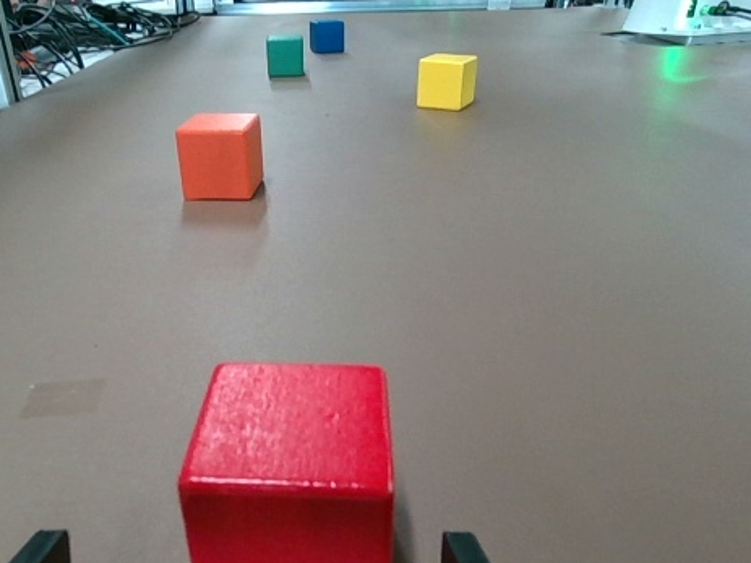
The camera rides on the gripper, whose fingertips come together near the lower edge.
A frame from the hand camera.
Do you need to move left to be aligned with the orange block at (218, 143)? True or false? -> true
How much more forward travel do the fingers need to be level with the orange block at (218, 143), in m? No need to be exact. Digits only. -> 0.27
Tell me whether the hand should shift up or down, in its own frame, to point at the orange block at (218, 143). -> up
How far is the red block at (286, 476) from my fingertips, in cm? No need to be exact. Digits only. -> 3
